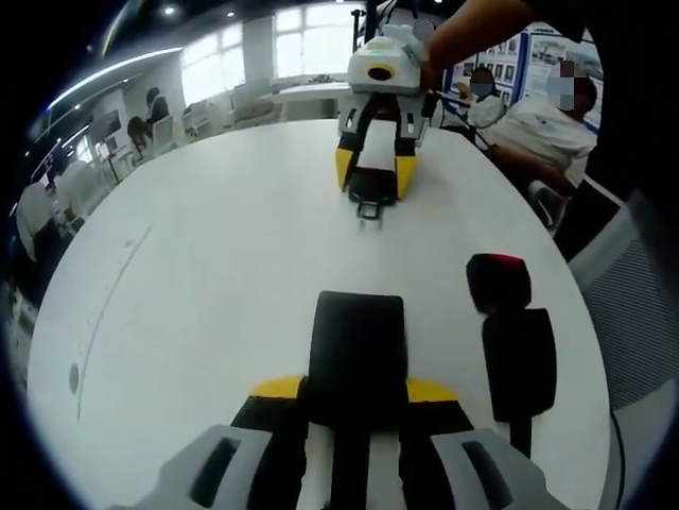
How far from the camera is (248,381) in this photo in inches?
4.94

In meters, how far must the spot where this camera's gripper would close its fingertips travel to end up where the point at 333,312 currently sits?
0.040

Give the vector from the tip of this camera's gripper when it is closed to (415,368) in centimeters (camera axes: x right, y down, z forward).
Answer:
(4.0, 0.1, 1.7)

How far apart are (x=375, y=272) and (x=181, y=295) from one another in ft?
0.575

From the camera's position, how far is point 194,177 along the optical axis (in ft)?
1.058

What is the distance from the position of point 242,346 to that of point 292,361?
0.039 metres

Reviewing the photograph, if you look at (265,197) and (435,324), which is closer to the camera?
(435,324)

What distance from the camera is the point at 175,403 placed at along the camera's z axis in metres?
0.108

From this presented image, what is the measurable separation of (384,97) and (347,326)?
27.0cm

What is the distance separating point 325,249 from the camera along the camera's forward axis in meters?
0.197

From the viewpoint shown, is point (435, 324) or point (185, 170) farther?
point (185, 170)

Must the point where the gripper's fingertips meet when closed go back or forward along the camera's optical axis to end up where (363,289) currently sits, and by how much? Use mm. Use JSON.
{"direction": "forward", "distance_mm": 55}

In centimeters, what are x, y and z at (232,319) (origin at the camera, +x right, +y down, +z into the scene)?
(-8.7, 3.3, 15.3)

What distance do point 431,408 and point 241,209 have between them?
266mm

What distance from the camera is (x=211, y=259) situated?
0.192m

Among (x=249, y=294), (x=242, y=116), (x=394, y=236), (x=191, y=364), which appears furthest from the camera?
(x=242, y=116)

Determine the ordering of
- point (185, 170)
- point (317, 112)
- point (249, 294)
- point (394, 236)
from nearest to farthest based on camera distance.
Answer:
point (249, 294)
point (394, 236)
point (185, 170)
point (317, 112)

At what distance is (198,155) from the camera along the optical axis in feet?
1.355

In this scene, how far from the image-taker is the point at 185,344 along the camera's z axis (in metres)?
0.138

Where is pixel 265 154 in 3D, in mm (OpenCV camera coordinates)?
(-150, -221, 353)

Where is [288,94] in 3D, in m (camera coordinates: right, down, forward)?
(-0.508, -1.550, 1.423)

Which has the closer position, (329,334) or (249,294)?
(329,334)

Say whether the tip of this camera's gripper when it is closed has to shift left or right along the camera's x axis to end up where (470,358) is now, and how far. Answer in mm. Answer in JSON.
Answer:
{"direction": "right", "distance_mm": 83}

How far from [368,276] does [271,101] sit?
215.0 cm

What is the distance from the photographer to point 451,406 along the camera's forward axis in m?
0.073

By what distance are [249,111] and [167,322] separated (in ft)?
10.312

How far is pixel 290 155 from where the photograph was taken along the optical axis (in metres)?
0.339
